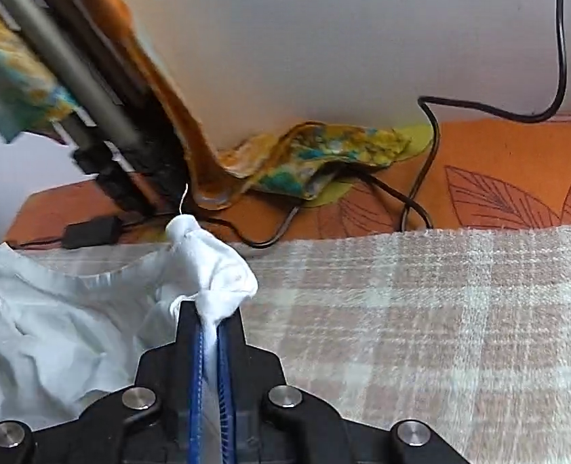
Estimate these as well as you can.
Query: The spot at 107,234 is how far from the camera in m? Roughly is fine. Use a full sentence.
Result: The scene depth at the spot at 107,234 is 0.31 metres.
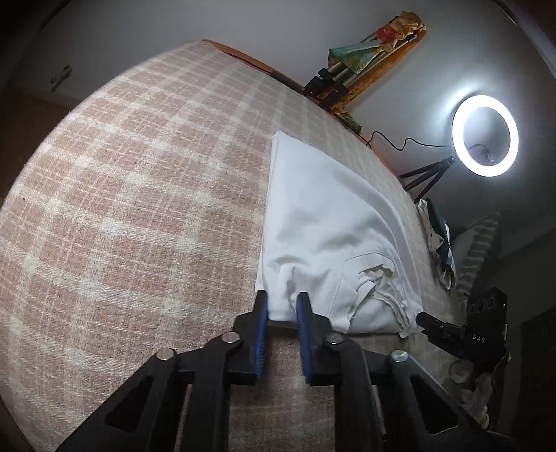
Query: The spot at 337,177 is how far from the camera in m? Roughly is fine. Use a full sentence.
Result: The scene depth at the spot at 337,177 is 0.22 metres.
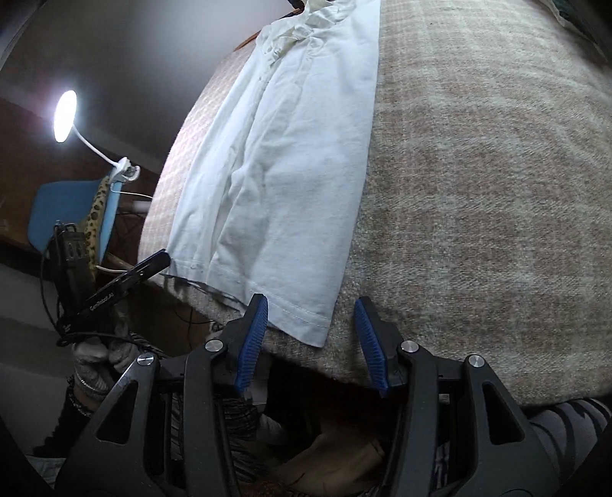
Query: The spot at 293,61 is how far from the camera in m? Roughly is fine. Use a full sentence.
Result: The scene depth at the spot at 293,61 is 0.24 metres.
